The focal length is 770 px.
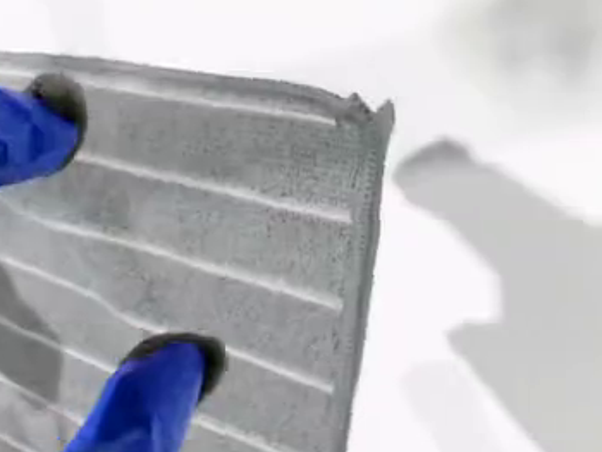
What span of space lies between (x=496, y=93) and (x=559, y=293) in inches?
1.80

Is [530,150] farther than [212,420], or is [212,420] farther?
[212,420]

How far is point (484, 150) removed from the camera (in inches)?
6.96

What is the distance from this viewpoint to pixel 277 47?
193mm

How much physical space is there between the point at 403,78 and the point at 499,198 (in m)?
0.035

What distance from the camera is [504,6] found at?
16.7 centimetres

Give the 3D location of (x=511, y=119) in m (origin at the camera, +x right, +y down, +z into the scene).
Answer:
(0.045, -0.023, 0.172)

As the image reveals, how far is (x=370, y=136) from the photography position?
0.623 ft

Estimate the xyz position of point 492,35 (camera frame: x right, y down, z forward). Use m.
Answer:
(0.040, -0.040, 0.170)

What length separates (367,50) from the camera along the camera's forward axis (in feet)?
0.607

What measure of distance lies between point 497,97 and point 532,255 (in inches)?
1.40

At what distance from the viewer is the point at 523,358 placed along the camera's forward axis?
182 mm

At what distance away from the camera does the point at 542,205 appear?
17.3 cm

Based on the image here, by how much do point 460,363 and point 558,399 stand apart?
0.93 inches

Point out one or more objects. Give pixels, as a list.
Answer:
- towel (217,293)

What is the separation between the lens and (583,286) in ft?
0.560
